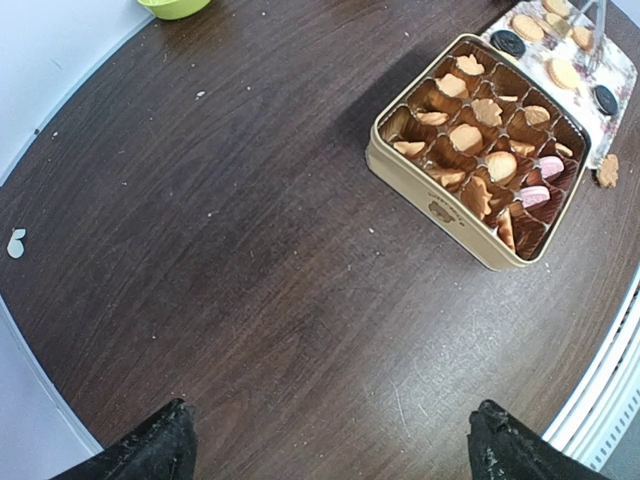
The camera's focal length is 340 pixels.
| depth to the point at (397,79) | 33.1 centimeters |
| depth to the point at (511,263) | 25.7 centimeters |
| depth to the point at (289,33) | 34.0 centimeters |
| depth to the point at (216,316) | 29.1 centimeters |
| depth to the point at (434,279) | 29.9 centimeters |
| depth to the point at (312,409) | 28.0 centimeters |
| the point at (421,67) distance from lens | 33.4 centimeters |
